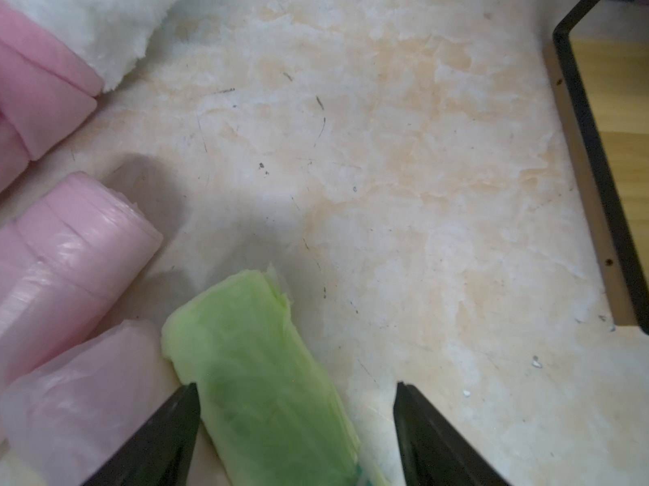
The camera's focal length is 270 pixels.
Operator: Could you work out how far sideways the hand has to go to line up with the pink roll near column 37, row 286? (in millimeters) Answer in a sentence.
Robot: The arm's lateral step to align the jaws with the pink roll near column 37, row 286 is 110 mm to the left.
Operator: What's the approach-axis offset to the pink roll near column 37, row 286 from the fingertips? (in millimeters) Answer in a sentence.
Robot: In the gripper's forward direction, the gap from the tips to the pink roll near column 37, row 286 measures 31 mm.
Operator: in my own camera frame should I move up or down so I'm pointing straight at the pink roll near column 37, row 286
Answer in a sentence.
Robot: To point straight at the pink roll near column 37, row 286, the robot's hand shifts in its camera picture up.
